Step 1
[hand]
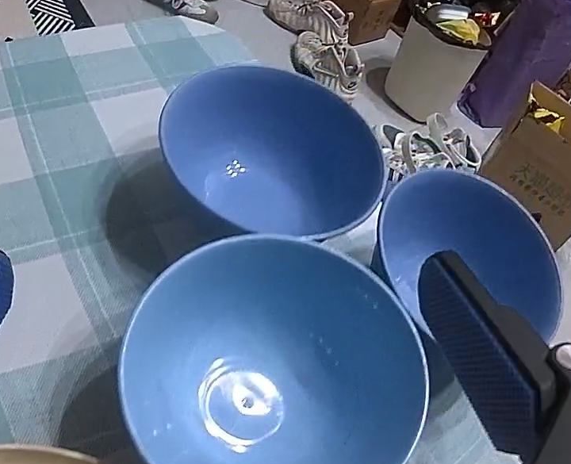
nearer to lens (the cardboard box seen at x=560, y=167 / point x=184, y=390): point x=184, y=390
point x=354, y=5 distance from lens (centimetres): 168.9
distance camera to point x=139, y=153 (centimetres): 49.4
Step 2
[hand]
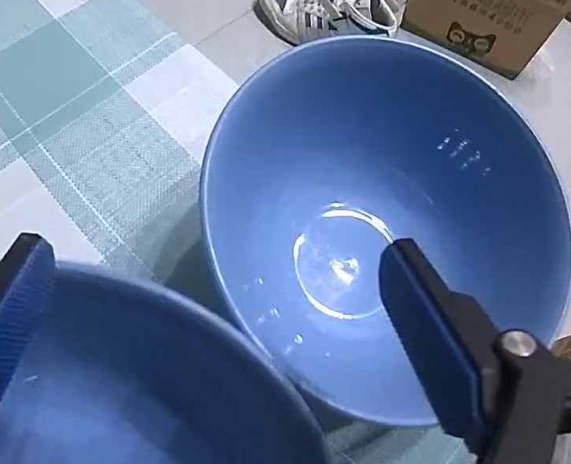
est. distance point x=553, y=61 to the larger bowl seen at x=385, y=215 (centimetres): 143.6
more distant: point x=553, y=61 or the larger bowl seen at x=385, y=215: point x=553, y=61
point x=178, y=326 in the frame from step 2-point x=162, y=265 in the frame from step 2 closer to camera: point x=178, y=326 in the frame from step 2
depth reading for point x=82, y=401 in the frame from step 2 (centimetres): 22.0
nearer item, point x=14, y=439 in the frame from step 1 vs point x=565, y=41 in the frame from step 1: point x=14, y=439 in the frame from step 1
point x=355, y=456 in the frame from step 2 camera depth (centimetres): 31.2
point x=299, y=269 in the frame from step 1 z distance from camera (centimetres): 36.5
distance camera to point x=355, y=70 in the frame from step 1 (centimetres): 145.5
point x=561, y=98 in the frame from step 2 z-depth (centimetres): 130.1
